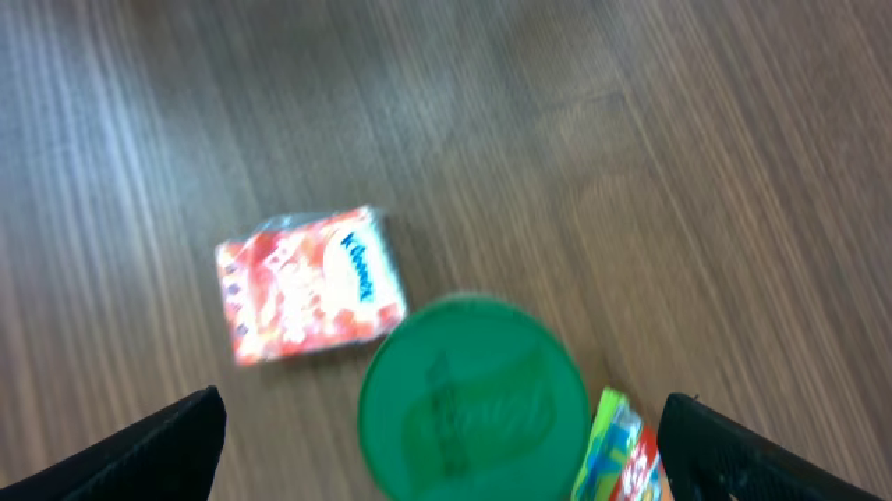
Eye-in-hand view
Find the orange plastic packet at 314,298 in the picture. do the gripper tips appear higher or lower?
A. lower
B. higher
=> A
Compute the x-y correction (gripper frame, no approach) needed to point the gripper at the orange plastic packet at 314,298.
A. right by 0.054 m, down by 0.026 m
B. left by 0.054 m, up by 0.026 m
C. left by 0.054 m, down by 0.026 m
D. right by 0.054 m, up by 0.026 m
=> C
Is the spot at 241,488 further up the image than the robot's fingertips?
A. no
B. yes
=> A
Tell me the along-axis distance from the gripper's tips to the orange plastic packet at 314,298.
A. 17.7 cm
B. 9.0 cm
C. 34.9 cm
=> B
